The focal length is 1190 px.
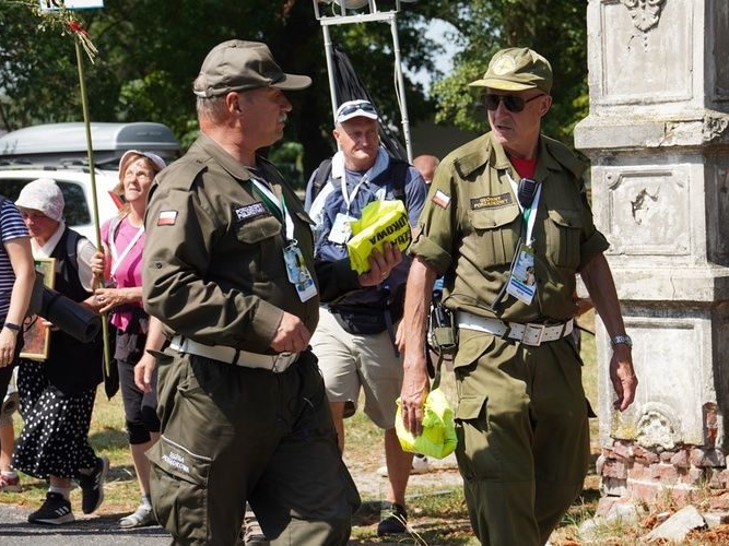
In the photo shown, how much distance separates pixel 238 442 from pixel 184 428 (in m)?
0.19

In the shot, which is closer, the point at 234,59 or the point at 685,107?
the point at 234,59

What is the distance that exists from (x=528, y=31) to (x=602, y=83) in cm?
1710

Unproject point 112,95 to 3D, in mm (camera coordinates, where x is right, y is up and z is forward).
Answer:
(-4960, 3489, 23501)

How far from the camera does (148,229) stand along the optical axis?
3.82m

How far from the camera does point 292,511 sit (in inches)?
154

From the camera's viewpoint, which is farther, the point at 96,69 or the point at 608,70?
the point at 96,69

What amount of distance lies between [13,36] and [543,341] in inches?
600

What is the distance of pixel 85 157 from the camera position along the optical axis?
54.9 feet

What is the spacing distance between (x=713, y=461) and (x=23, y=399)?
403cm

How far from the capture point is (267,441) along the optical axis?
12.8ft

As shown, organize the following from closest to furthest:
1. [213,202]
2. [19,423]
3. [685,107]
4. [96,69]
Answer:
[213,202]
[685,107]
[19,423]
[96,69]

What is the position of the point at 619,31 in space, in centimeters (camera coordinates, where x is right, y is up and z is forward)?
(126, 120, 589)

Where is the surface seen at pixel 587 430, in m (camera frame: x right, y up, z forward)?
(0.88, -0.62, 4.68)

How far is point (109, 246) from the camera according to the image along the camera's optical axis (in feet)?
22.7

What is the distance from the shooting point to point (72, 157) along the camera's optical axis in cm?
1712

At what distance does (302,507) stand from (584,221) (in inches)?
64.0

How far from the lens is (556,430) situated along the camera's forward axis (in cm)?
458

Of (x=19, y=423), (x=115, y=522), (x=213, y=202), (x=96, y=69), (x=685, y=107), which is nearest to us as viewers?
(x=213, y=202)

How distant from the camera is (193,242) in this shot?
372 centimetres

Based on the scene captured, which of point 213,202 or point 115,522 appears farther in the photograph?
point 115,522

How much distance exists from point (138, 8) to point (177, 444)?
21220 mm

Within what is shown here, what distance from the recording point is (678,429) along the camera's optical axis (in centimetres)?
584
